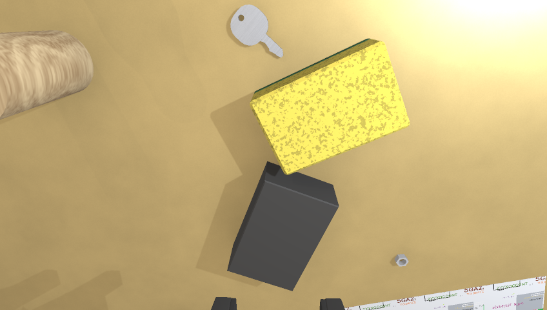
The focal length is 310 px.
1. Say which is nearer to the lens: the cylinder @ (40, 69) or the spot at (24, 7).
the cylinder @ (40, 69)
2. Judging from the image, how far is the sponge @ (331, 106) from the cylinder @ (40, 69)?
about 17.1 centimetres
3. How far do you reckon the box @ (282, 227) is from the nut @ (401, 262)?
about 12.8 centimetres
4. The nut @ (401, 262) and the spot at (319, 143): which is further from the camera?
the nut @ (401, 262)
5. From where this photo was taken, how far away is the box @ (282, 227)?
about 23.5 centimetres
